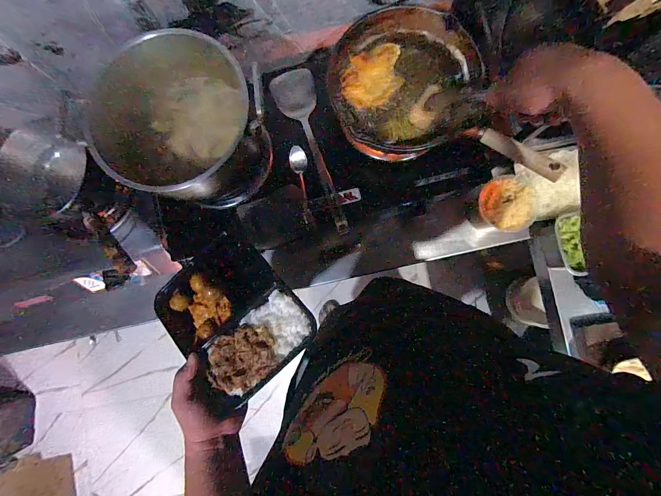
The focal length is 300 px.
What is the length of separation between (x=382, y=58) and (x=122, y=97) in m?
0.498

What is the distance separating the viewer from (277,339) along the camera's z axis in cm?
43.4

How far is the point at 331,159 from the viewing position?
67.2 cm

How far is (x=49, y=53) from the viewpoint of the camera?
0.569 metres

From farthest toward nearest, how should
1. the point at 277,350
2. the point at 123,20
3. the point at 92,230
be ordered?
the point at 92,230
the point at 123,20
the point at 277,350

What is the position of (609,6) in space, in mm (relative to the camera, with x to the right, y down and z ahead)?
(348, -301, 379)

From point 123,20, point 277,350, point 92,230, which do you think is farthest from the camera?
point 92,230

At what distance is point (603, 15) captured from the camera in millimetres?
386

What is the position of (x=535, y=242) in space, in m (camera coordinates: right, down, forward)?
(0.481, -0.012, 0.712)

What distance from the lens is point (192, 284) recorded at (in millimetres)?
477

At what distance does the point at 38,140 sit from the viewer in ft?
2.168

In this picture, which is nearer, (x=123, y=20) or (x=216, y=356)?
(x=216, y=356)

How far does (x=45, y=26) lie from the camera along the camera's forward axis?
1.745ft

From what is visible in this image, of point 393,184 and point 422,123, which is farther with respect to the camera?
point 393,184

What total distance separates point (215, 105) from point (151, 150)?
147mm

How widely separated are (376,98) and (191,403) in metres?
0.615

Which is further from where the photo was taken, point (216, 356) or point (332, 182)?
point (332, 182)

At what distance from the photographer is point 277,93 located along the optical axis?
0.652 m

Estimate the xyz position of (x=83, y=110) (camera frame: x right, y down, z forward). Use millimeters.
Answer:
(-408, -228, 503)

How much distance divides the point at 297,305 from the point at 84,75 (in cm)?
65.3

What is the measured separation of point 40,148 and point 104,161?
0.325 meters

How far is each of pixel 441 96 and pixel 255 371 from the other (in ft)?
1.943

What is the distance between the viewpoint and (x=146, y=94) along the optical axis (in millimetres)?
569
